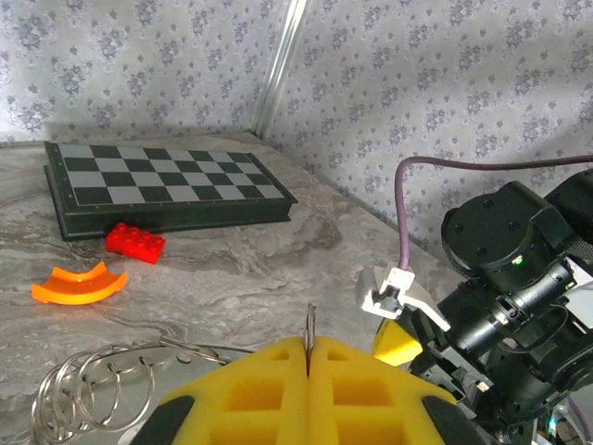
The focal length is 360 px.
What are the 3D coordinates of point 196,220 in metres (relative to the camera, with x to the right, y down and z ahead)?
(-0.155, -0.004, 0.542)

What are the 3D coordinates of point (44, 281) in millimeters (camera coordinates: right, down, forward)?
(-274, 62, 384)

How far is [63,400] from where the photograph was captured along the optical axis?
293 millimetres

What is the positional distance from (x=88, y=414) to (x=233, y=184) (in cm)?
40.1

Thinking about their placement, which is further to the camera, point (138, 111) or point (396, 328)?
point (138, 111)

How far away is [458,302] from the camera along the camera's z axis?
317 millimetres

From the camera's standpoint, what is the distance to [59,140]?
0.64 meters

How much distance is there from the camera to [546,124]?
0.66 m

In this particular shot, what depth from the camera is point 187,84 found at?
2.552 feet

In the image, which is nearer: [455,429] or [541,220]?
[455,429]

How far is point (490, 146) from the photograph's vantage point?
0.72 m

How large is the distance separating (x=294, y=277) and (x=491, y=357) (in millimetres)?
295

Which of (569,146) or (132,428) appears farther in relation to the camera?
(569,146)

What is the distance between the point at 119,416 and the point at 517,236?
33.8 centimetres

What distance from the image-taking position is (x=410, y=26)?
0.75 meters

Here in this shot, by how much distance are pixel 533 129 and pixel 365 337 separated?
20.17 inches

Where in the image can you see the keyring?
[310, 328]

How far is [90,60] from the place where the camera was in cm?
60.1
